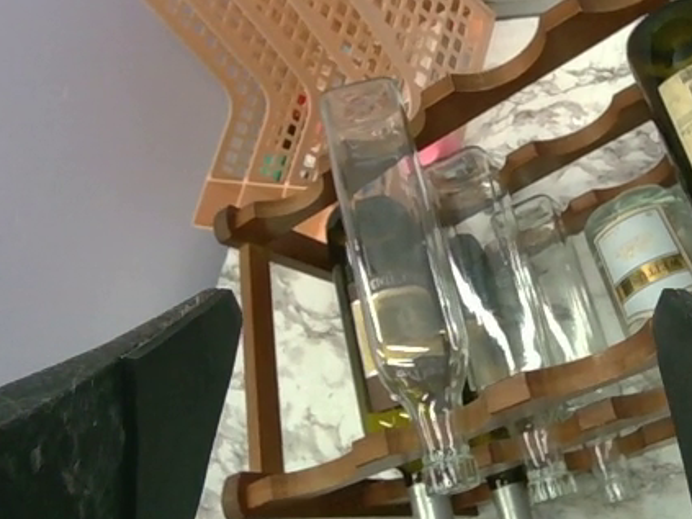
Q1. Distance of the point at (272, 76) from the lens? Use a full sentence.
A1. The point at (272, 76) has a depth from the camera of 90.7 cm.

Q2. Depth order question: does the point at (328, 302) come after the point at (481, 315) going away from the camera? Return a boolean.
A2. true

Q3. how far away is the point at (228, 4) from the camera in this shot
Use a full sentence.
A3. In camera coordinates, the point at (228, 4) has a depth of 84.9 cm.

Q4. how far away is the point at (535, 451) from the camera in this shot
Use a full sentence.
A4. From the viewpoint of this photo, the point at (535, 451) is 46.5 cm away.

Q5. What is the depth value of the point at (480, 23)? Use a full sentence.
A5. From where the picture was taken, the point at (480, 23) is about 79.1 cm away.

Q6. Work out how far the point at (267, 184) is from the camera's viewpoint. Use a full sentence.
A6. The point at (267, 184) is at a depth of 86.4 cm.

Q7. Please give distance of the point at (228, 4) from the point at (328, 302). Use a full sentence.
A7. Between the point at (228, 4) and the point at (328, 302), the distance is 36.9 cm.

